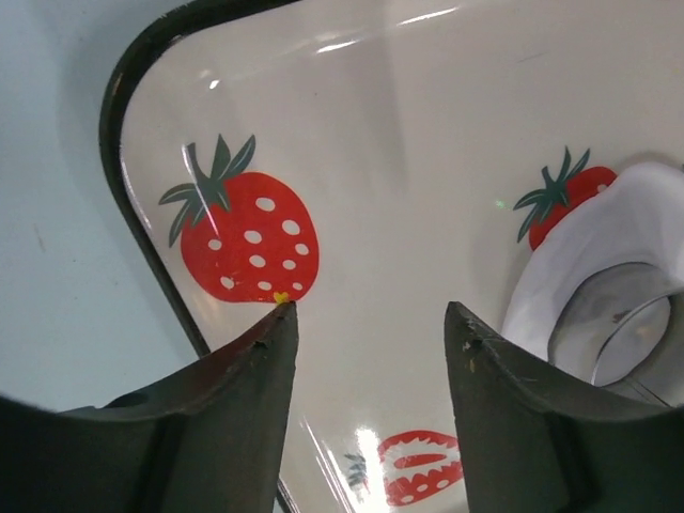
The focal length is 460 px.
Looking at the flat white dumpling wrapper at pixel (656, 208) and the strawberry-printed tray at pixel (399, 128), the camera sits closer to the strawberry-printed tray.
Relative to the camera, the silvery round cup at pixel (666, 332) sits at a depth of 20.7 cm.
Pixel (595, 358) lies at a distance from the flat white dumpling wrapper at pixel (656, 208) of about 7.0 cm.
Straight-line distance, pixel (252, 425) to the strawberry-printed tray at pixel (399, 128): 11.2 cm.
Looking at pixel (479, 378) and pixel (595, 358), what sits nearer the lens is pixel (479, 378).
